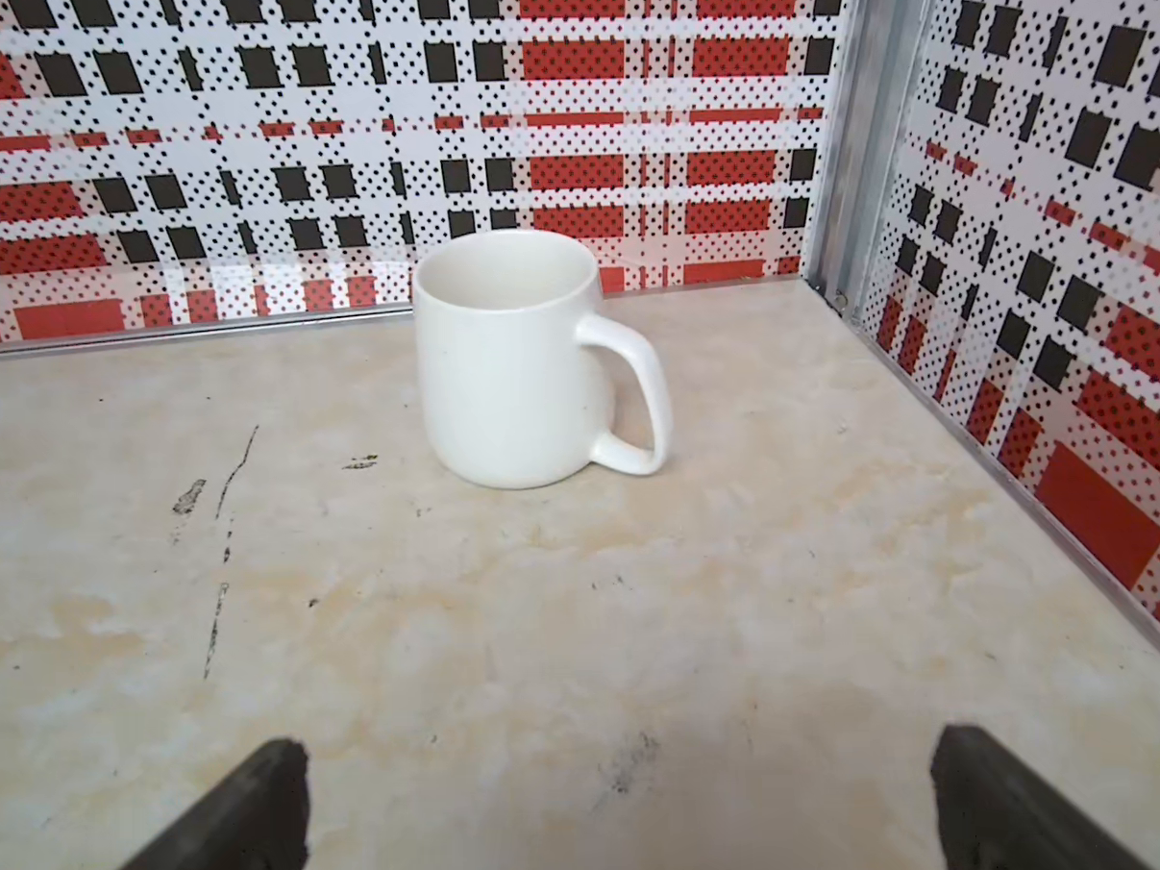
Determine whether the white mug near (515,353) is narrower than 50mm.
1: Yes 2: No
2: No
